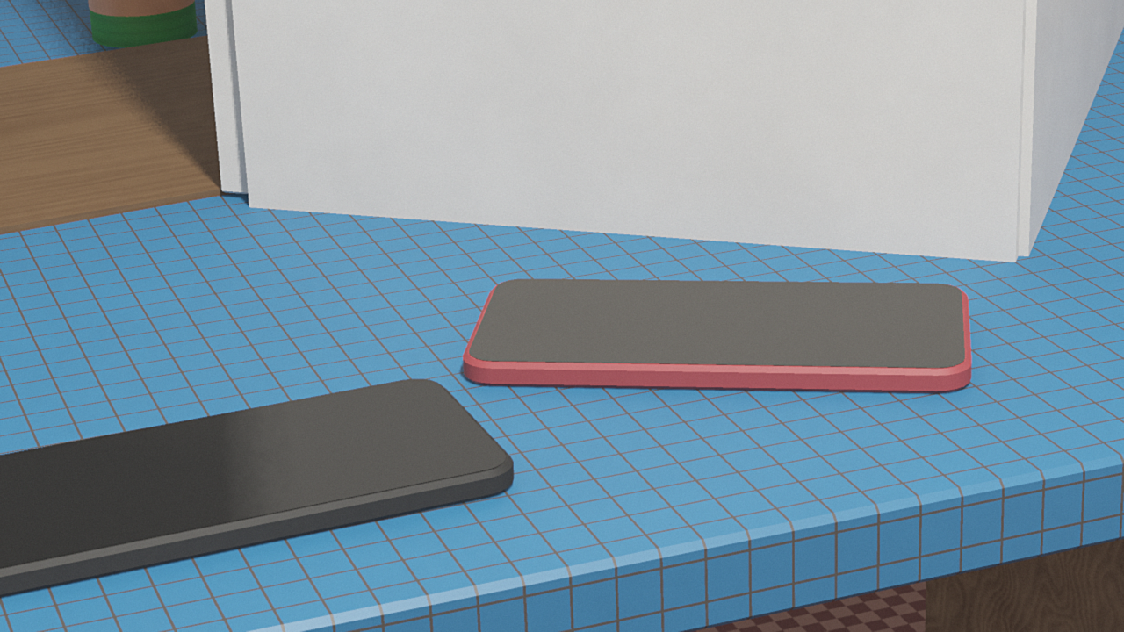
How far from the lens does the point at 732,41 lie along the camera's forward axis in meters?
0.869

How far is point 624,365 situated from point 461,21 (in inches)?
7.08

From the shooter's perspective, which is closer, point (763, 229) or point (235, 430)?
point (235, 430)

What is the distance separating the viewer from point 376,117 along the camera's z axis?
920mm

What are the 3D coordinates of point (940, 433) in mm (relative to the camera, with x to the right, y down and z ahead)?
(110, 34, 737)

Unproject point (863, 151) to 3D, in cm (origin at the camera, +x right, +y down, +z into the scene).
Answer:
(10.3, -5.6, 86.8)

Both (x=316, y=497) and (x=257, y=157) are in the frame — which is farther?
(x=257, y=157)

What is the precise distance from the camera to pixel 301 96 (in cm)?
92.7

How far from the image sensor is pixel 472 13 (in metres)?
0.894

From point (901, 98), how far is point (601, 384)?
0.162 meters

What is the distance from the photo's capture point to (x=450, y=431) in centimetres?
73.1

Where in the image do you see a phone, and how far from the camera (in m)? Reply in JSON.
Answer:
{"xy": [723, 335], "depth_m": 0.792}

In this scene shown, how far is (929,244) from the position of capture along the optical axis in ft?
2.865

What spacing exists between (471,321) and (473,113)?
0.346 ft

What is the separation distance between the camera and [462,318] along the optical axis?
32.93 inches

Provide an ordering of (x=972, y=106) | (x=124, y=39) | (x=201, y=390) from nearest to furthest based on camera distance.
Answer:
(x=201, y=390) < (x=972, y=106) < (x=124, y=39)

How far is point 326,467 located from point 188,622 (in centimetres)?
8.0

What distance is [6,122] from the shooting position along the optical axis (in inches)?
41.53
